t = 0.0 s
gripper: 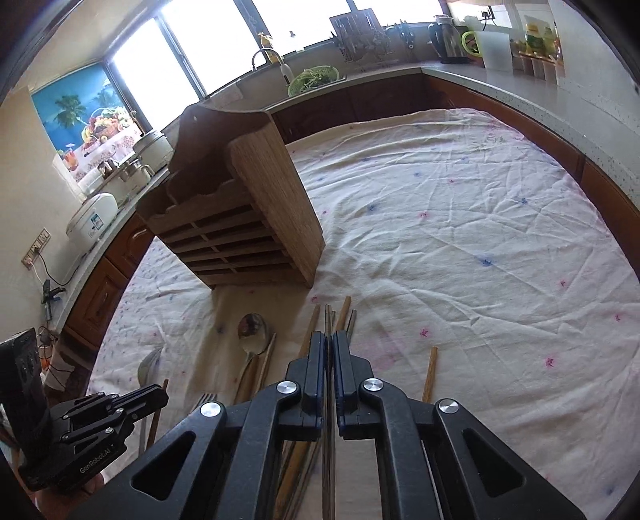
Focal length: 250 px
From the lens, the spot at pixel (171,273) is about 34.8 cm away.
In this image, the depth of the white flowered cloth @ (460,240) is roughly 19.1 cm.
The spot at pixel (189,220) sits 18.1 cm from the camera.
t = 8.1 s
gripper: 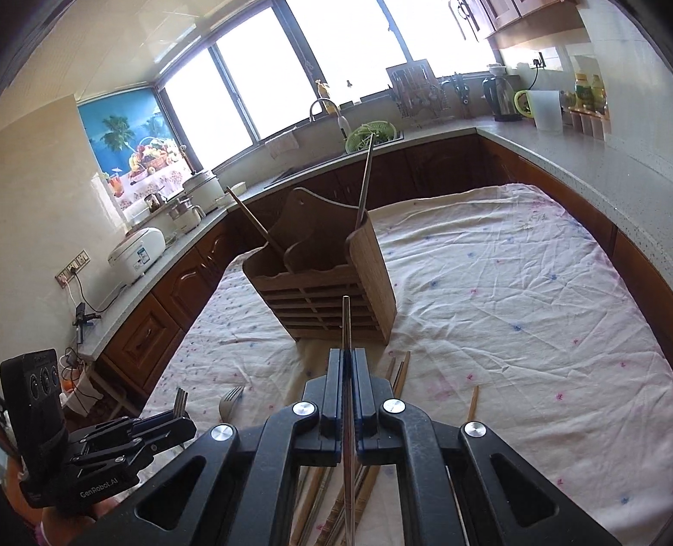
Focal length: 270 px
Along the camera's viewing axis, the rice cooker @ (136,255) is 108.9 cm out.
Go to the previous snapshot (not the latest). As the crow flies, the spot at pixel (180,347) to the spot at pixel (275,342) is 12.9 cm.
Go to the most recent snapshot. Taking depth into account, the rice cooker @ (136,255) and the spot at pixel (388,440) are 147.6 cm apart.
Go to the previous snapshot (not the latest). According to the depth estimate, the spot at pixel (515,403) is 10.0 cm from the camera.
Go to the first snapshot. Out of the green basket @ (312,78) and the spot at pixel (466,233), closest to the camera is the spot at pixel (466,233).
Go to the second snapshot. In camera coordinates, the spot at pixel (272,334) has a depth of 40.2 cm.
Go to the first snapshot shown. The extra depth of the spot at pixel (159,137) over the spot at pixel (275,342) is 107.5 cm.
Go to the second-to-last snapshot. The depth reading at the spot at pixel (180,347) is 23.3 cm.
